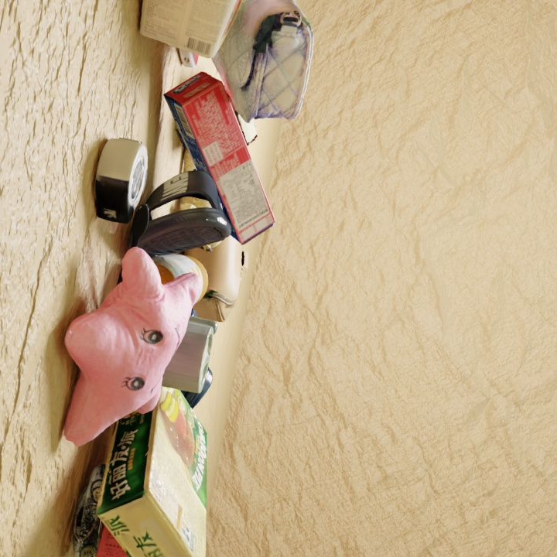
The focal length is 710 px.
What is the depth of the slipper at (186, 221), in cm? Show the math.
Edges: (129, 245), (226, 215)
Physical size parallel to the image plane ≈ 11.6 cm
Size in the image = √((226 - 129)² + (245 - 215)²) = 102 px
Distance from the camera = focal length · physical size / size in the image = 710 · 11.6 / 102 = 80.7 cm
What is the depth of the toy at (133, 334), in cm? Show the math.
Edges: (152, 259), (78, 446)
Physical size parallel to the image plane ≈ 18.7 cm
Size in the image = √((152 - 78)² + (446 - 259)²) = 201 px
Distance from the camera = focal length · physical size / size in the image = 710 · 18.7 / 201 = 66.1 cm
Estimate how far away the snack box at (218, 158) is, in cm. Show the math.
Edges: (188, 78), (253, 238)
Physical size parallel to the image plane ≈ 20.6 cm
Size in the image = √((253 - 188)² + (238 - 78)²) = 173 px
Distance from the camera = focal length · physical size / size in the image = 710 · 20.6 / 173 = 84.5 cm
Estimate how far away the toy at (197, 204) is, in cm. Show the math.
Edges: (184, 150), (218, 245)
Physical size parallel to the image plane ≈ 14.5 cm
Size in the image = √((218 - 184)² + (245 - 150)²) = 101 px
Distance from the camera = focal length · physical size / size in the image = 710 · 14.5 / 101 = 101.9 cm
